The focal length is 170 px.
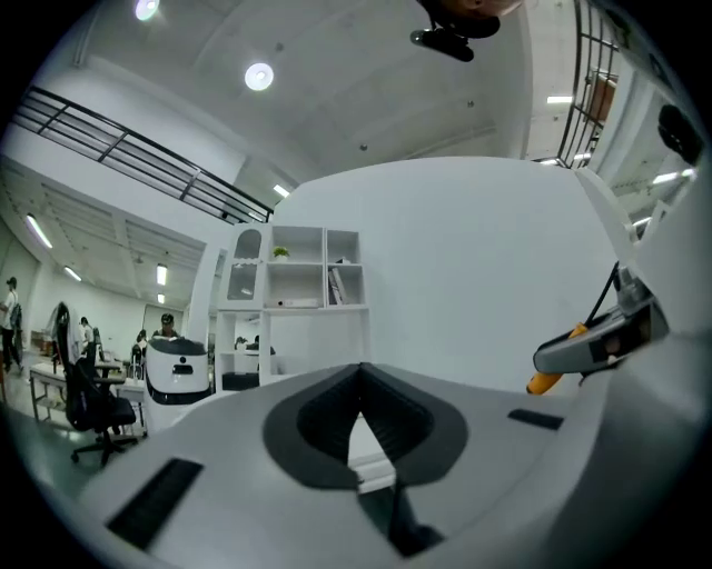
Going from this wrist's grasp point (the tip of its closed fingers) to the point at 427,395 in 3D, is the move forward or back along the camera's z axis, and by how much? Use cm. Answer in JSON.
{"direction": "back", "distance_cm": 4.4}

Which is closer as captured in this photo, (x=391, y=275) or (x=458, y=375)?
(x=458, y=375)

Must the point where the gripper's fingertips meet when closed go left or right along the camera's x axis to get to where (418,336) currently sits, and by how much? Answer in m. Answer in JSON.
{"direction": "right", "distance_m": 0.421}

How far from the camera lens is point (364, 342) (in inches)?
45.56

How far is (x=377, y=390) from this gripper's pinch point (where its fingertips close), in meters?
0.02

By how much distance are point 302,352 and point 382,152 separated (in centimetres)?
468.0

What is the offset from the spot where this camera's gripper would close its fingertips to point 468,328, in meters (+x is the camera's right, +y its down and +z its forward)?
(0.700, 0.216, 0.806)

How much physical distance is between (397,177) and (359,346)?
5.303 ft

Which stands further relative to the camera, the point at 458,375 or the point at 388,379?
the point at 458,375

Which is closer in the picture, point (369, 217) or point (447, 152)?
point (369, 217)

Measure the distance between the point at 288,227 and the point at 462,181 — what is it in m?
1.42

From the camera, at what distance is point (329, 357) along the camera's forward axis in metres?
1.41

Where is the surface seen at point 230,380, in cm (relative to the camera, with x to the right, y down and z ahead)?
(-72.8, 55.7, 76.6)

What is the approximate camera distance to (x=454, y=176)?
1.15 metres

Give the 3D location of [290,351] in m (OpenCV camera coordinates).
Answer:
(-0.693, 0.712, 1.661)

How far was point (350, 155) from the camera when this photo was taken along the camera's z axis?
3608 mm

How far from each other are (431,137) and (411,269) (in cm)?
427.4

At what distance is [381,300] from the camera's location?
50.74 inches

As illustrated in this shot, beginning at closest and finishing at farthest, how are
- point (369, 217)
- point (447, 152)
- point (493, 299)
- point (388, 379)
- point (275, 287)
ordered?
1. point (388, 379)
2. point (493, 299)
3. point (275, 287)
4. point (369, 217)
5. point (447, 152)

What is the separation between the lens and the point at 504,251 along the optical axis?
87.3cm

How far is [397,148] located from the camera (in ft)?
11.34

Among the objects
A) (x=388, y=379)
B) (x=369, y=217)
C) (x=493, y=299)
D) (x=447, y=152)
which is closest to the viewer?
(x=388, y=379)

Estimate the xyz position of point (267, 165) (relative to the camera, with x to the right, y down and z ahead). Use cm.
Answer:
(-189.4, -260.2, 290.1)

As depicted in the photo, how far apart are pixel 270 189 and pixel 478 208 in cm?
430.0

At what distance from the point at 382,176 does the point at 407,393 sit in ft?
6.38

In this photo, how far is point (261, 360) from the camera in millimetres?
833

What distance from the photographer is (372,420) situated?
9.0cm
